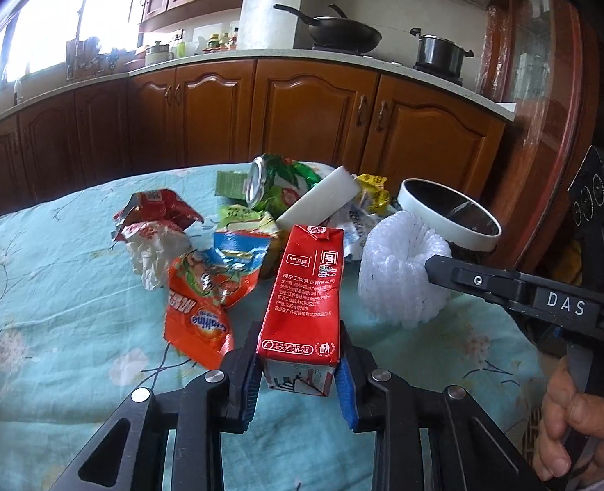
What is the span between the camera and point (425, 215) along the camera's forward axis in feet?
1.141

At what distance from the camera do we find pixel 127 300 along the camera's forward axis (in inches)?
7.47

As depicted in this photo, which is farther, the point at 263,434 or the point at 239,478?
the point at 263,434

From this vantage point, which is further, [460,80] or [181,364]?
[460,80]

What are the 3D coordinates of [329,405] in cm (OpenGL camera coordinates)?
(1.8, -10.4, -14.3)

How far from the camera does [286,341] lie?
9.7cm

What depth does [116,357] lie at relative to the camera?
0.474 feet

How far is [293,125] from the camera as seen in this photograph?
881mm

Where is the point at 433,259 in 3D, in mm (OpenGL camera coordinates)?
(85, -8, -151)

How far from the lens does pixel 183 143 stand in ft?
3.602

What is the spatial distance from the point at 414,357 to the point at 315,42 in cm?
118.2

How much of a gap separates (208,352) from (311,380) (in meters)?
0.090

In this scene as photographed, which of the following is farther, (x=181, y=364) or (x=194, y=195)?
(x=194, y=195)

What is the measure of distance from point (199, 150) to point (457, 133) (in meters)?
1.073

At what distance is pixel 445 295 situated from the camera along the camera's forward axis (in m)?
0.155

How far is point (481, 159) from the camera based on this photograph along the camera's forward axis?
67.8 cm

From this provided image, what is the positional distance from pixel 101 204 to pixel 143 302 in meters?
0.246

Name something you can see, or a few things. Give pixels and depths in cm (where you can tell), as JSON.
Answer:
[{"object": "red milk carton", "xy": [302, 299], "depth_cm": 11.8}, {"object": "wok", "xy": [341, 35]}]
